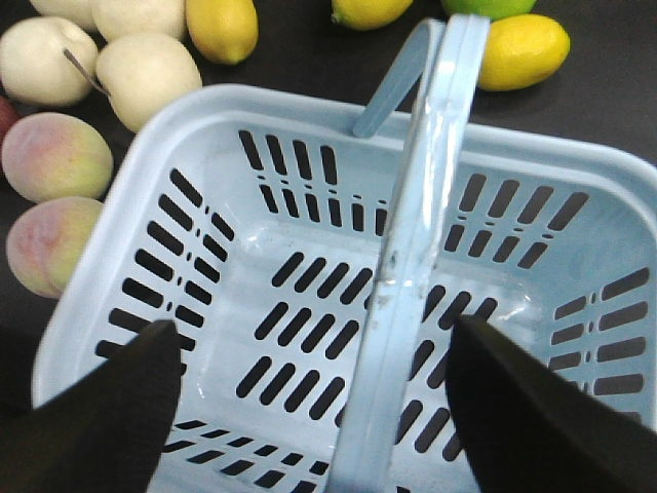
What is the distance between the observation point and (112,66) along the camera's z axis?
0.40 meters

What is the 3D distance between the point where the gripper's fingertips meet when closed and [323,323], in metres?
0.26

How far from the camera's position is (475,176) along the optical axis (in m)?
0.27

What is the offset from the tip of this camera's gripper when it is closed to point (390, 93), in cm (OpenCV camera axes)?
(3.1, -8.5, 9.2)

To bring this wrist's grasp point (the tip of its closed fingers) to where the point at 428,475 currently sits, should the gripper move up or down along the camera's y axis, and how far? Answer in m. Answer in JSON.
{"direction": "down", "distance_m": 0.129}

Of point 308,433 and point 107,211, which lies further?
point 308,433

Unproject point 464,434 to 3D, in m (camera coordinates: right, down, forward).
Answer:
(0.034, 0.048, 0.117)

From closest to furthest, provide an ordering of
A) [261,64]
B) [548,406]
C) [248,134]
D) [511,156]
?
[548,406]
[511,156]
[248,134]
[261,64]

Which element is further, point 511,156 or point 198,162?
point 198,162

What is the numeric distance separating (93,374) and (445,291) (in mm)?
308

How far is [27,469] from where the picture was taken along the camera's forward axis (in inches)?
2.46

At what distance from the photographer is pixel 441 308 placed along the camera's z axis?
1.193 feet

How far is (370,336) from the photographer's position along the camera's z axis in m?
0.12

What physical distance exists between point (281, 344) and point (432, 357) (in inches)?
4.28

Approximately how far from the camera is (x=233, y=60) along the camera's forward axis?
0.45 m

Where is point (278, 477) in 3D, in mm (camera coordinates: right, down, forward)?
(-19, 127, 256)

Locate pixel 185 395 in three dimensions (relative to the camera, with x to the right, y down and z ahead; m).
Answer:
(-0.091, 0.119, 0.355)

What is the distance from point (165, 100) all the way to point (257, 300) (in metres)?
0.17

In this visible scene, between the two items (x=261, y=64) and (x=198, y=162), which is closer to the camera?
(x=198, y=162)

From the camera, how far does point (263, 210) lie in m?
0.38

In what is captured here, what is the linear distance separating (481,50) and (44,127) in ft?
1.22

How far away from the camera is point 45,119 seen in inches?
16.17

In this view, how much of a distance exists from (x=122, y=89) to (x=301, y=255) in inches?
7.44

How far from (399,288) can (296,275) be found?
272mm

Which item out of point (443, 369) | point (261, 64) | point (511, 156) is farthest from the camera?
point (261, 64)

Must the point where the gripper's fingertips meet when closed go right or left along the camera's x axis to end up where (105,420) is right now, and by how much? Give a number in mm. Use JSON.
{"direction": "left", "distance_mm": 34}

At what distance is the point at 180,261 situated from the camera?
317 millimetres
